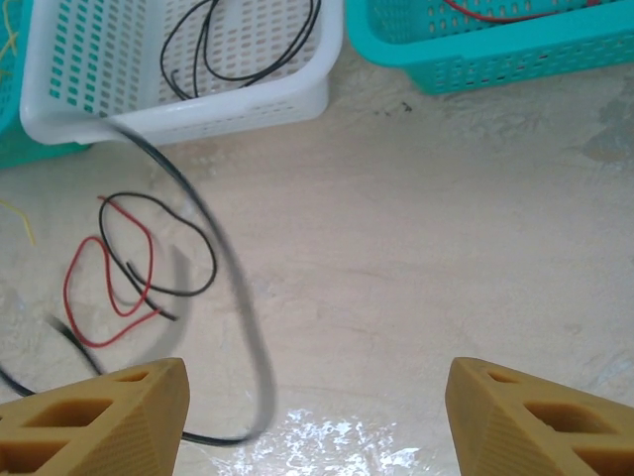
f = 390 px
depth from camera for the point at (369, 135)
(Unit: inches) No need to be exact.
13 inches

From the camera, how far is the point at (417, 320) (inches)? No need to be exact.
11 inches

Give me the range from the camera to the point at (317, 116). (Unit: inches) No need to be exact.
14 inches

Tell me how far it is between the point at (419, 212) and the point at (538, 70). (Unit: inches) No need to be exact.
5 inches

